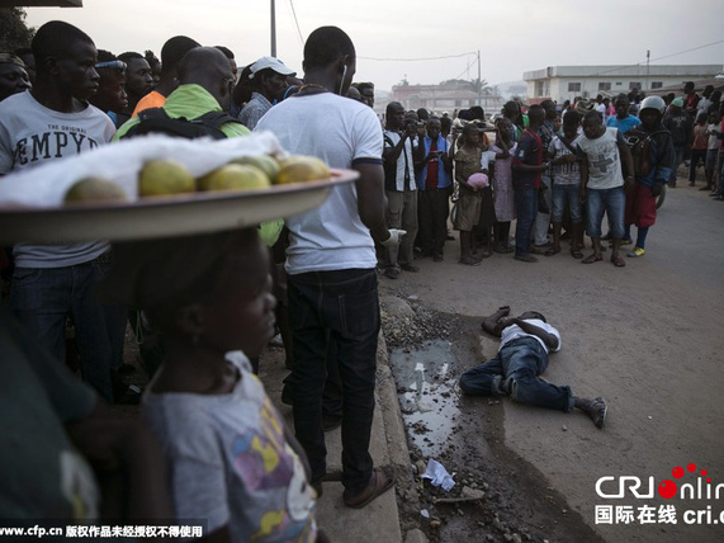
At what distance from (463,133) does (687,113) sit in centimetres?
784

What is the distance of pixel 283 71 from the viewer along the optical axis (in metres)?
4.38

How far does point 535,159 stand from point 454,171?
122 centimetres

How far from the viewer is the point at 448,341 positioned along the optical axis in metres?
5.08

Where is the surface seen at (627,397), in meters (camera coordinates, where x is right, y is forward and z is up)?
(1.96, 3.97, -0.93)

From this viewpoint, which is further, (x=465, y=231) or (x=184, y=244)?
(x=465, y=231)

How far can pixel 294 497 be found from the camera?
4.13 feet

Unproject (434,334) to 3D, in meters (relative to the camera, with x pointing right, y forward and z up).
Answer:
(0.70, 5.18, -0.60)

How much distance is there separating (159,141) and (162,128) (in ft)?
4.36

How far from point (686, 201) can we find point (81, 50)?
1161cm

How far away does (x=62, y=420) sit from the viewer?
3.36 feet

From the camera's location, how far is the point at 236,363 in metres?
1.33

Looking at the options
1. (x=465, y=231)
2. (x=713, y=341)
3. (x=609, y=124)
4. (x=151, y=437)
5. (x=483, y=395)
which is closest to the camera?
(x=151, y=437)

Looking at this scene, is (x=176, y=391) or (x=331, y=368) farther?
(x=331, y=368)

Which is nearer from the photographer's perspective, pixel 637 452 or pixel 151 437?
pixel 151 437

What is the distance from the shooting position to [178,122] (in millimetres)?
2176

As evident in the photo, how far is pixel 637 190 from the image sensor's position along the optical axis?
712cm

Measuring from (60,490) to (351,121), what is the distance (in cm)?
179

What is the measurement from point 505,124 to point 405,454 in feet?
17.5

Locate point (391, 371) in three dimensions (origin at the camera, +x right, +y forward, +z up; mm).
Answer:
(240, 4431, -818)

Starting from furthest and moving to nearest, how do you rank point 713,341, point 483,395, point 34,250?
point 713,341, point 483,395, point 34,250

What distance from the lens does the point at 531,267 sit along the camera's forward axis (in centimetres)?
709

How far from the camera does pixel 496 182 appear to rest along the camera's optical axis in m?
7.36
